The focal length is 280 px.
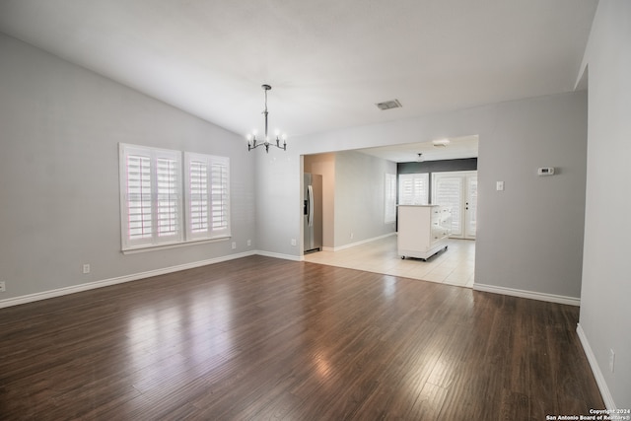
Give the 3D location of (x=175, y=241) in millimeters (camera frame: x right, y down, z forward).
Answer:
(-2551, 559, 5195)

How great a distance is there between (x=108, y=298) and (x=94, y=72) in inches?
131

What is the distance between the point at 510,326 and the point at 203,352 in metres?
3.03

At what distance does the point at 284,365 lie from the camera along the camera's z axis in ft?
7.43

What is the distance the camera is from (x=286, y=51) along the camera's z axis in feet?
10.6

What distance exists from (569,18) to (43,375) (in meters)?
5.08

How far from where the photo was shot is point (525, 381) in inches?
80.9

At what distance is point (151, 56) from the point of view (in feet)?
12.1

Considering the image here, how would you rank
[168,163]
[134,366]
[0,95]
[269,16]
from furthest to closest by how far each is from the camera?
1. [168,163]
2. [0,95]
3. [269,16]
4. [134,366]

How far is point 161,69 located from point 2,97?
1854mm

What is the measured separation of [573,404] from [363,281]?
290 cm

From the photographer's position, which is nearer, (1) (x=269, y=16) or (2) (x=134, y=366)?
(2) (x=134, y=366)

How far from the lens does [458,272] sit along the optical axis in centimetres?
507

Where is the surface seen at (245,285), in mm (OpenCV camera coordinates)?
(-1094, 1163, 4410)

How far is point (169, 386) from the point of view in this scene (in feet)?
6.61

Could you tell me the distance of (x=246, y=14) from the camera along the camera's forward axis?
2.74 metres

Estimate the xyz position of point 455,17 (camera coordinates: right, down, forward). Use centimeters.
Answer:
(122, -169, 248)

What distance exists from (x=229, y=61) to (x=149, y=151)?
233 centimetres

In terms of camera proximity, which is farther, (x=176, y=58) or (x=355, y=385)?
(x=176, y=58)

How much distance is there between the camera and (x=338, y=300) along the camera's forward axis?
374 centimetres

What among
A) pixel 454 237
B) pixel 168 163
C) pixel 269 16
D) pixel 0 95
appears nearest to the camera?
pixel 269 16

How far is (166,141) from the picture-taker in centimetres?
510

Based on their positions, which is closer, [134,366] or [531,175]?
[134,366]
